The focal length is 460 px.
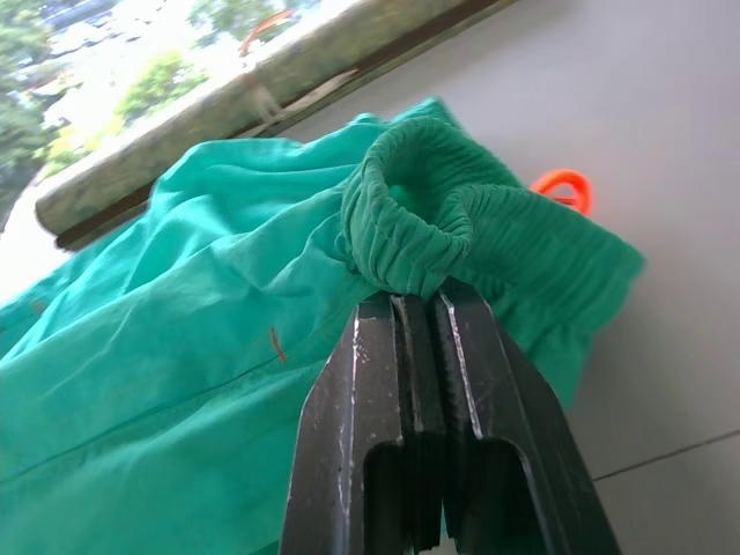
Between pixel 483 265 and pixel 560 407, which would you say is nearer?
pixel 560 407

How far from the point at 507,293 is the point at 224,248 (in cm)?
8.0

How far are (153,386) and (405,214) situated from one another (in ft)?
0.305

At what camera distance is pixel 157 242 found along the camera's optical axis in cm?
20.9

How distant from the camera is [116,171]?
291 millimetres

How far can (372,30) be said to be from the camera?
0.272 m

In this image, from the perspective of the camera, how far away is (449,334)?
0.072m

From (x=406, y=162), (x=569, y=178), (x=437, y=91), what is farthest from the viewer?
(x=437, y=91)

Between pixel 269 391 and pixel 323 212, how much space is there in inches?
1.94

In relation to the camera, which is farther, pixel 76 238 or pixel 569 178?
pixel 76 238

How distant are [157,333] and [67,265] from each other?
18.0 cm

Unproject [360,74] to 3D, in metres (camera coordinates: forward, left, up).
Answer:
(0.284, 0.007, 0.126)

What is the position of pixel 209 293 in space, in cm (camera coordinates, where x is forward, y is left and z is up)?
(12.9, 4.6, -0.5)

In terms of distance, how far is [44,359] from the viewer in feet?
0.473

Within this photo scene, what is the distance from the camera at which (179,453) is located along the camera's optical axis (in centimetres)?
11.8

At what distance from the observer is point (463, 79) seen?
26.7cm

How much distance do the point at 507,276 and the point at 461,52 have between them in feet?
0.739

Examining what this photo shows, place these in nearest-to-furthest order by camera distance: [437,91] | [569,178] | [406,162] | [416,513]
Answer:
[416,513]
[406,162]
[569,178]
[437,91]

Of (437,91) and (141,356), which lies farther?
(437,91)

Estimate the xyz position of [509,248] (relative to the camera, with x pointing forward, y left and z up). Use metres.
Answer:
(0.104, -0.032, 0.006)

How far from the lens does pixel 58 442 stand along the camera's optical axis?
0.447 ft

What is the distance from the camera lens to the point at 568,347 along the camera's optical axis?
11.2cm

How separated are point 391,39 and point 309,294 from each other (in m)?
0.223
